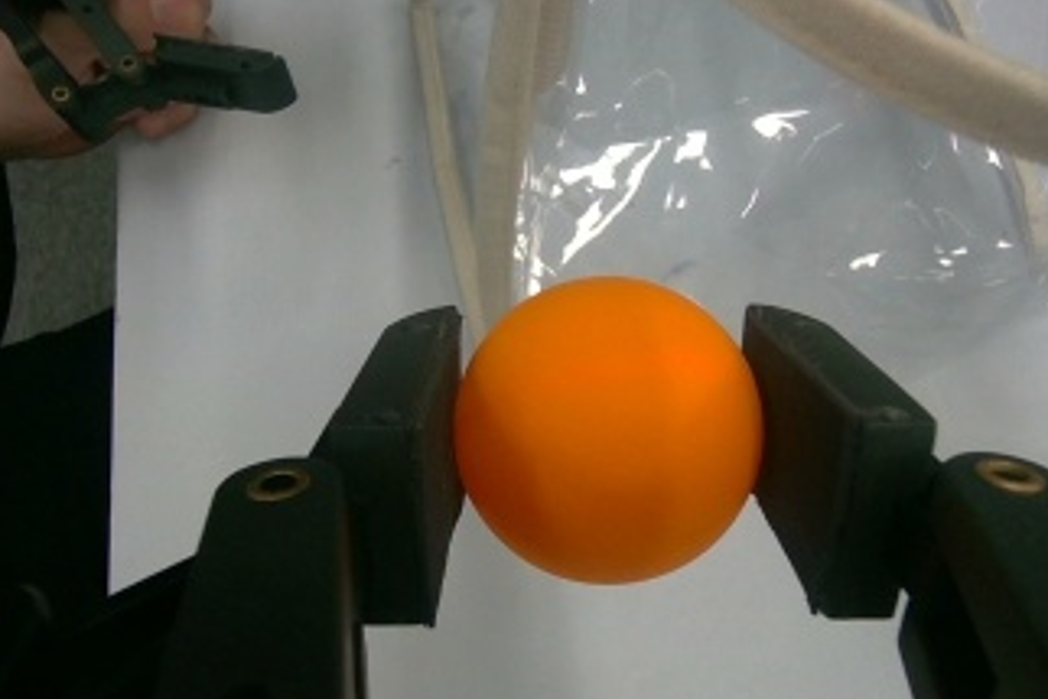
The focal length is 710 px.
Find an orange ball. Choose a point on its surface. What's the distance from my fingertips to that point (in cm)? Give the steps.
Where the fingertips would meet: at (608, 421), depth ≈ 11.2 cm
Orange ball: at (606, 427), depth ≈ 8.8 cm
Forward = object depth - fingertip depth = 8.8 - 11.2 = -2.4 cm
Right of the fingertips ≈ -0.2 cm
Down from the fingertips ≈ -0.1 cm
Distance = sqrt(forward^2 + right^2 + down^2) = sqrt((-2.4)^2 + (-0.2)^2 + (-0.1)^2) = 2.4 cm
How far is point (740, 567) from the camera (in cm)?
26.4
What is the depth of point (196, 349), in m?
0.31
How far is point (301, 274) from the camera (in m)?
0.31
